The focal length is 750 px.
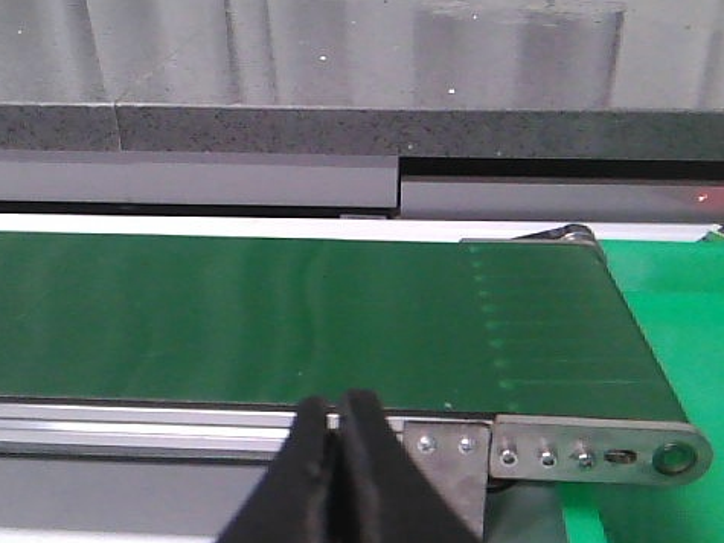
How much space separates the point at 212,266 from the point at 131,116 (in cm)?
22.9

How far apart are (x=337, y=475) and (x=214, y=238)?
0.35 m

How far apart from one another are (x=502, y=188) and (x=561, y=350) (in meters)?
0.30

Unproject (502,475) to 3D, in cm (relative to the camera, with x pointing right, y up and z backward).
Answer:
(5.5, -8.0, -30.1)

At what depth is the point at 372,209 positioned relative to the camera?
2.060 ft

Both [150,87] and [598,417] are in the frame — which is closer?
[598,417]

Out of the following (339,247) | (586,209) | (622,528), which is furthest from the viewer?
(586,209)

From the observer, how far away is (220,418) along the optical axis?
0.30 meters

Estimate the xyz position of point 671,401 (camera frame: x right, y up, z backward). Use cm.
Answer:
(12.2, -5.1, -30.7)

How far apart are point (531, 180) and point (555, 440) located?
35.5 centimetres

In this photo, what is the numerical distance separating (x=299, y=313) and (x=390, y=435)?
0.27m

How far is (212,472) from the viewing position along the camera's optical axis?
36.7cm

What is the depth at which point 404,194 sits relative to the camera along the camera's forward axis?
62.1 centimetres

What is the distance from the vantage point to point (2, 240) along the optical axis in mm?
425

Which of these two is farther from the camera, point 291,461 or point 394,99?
point 394,99

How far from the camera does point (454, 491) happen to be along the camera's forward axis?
310 millimetres

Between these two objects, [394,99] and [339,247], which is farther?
[394,99]

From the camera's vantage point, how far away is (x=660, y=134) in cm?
57.1

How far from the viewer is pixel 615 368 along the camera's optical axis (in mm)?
326

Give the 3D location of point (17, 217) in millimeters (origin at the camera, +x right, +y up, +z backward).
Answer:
(-285, 45, -612)

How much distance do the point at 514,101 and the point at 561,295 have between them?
252 millimetres

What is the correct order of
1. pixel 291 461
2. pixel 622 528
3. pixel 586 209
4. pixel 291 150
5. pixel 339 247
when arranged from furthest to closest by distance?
pixel 586 209
pixel 291 150
pixel 339 247
pixel 622 528
pixel 291 461

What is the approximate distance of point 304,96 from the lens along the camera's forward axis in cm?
59.4
